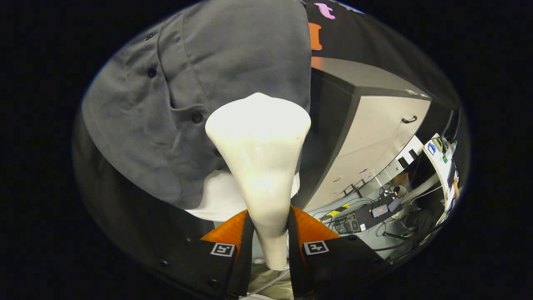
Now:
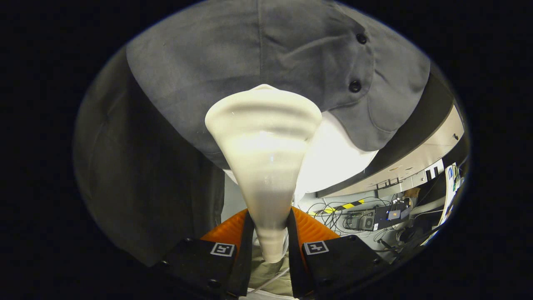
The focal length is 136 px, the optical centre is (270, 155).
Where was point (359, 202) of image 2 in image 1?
[343, 207]
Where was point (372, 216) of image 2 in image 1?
[355, 219]
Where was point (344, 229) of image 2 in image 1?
hidden
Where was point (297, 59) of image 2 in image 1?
[170, 147]
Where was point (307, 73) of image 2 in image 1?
[179, 153]
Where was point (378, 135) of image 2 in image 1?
hidden
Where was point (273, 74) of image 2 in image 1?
[167, 157]
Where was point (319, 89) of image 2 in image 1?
[189, 158]
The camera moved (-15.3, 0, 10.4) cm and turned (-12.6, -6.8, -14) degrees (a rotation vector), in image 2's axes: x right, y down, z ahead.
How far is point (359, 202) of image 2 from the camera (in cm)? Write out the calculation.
Match in image 1: (343, 207)
Lens distortion: too large to triangulate
Depth ≈ 94.0 cm
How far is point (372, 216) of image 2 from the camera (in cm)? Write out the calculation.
Match in image 1: (355, 219)
Lens distortion: too large to triangulate
Depth ≈ 66.9 cm
